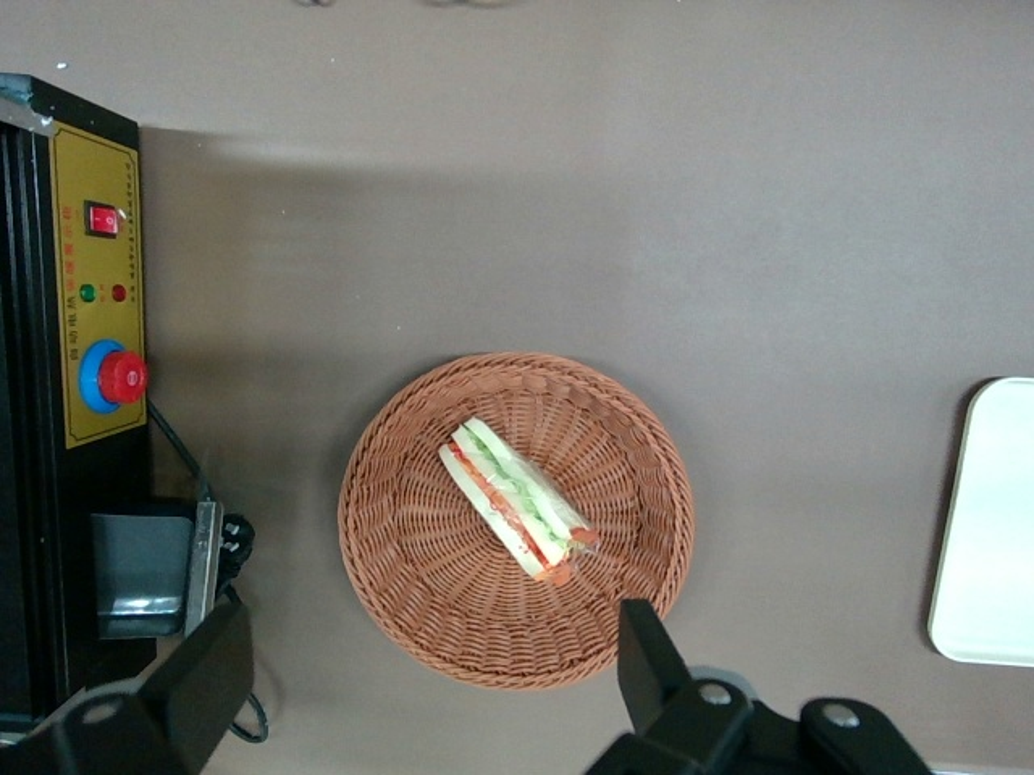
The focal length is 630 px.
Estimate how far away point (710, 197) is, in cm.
52.3
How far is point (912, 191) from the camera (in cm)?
51.8
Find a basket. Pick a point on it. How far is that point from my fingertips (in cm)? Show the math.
Where the fingertips would meet: at (475, 596), depth ≈ 16.3 cm
Basket: at (437, 580), depth ≈ 56.9 cm
Forward = object depth - fingertip depth = 56.9 - 16.3 = 40.6 cm
Right of the fingertips ≈ -6.5 cm
Down from the fingertips ≈ 11.5 cm
Straight-line distance = √(forward² + right² + down²) = √(40.6² + (-6.5)² + 11.5²) = 42.7 cm
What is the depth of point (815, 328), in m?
0.538
